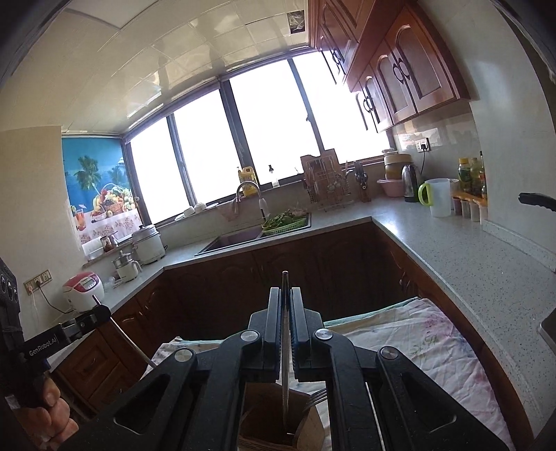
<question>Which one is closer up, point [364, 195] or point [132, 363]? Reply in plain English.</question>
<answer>point [132, 363]</answer>
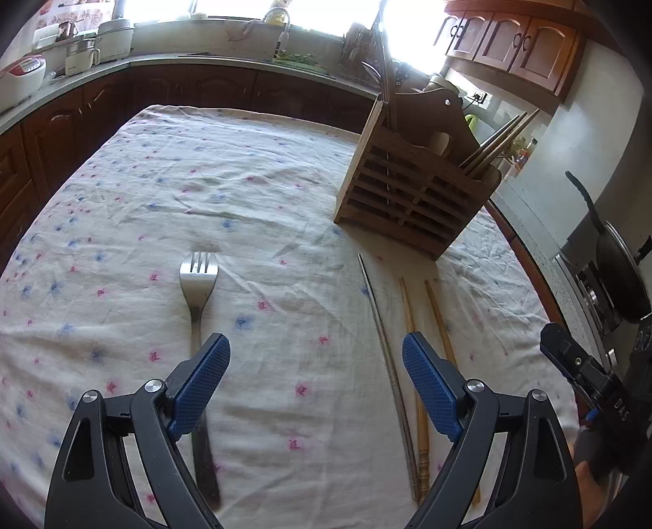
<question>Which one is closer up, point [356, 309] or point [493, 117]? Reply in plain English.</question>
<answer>point [356, 309]</answer>
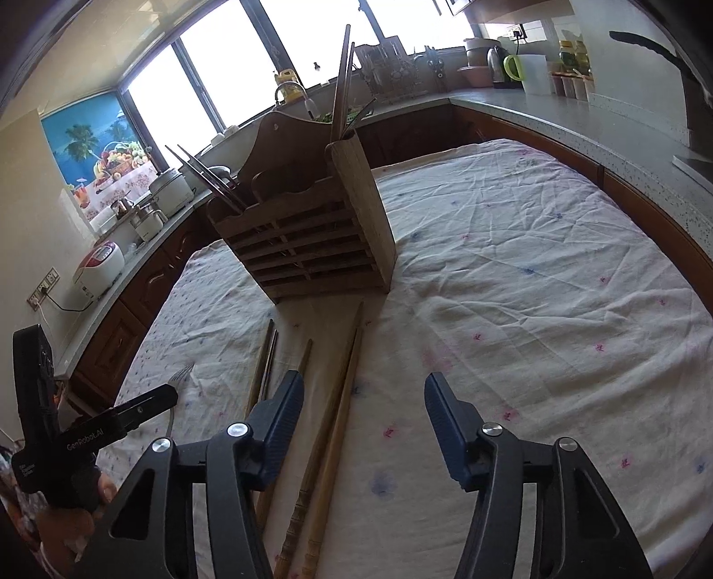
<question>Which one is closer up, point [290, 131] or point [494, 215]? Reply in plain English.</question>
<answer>point [290, 131]</answer>
